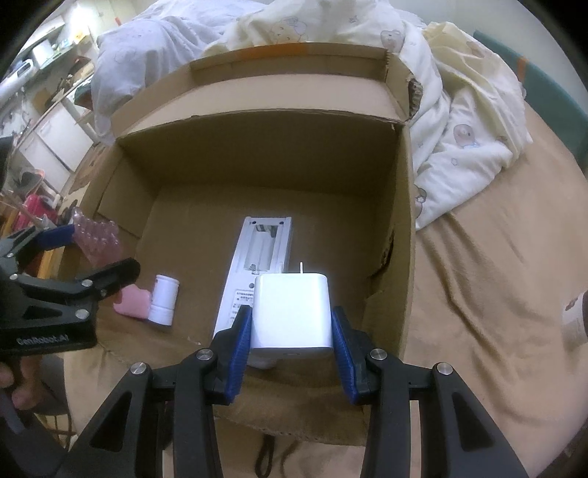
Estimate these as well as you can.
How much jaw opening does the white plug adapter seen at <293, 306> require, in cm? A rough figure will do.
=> 4 cm
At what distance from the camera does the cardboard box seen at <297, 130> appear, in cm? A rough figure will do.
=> 14 cm
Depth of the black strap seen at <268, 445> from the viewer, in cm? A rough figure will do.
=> 14 cm
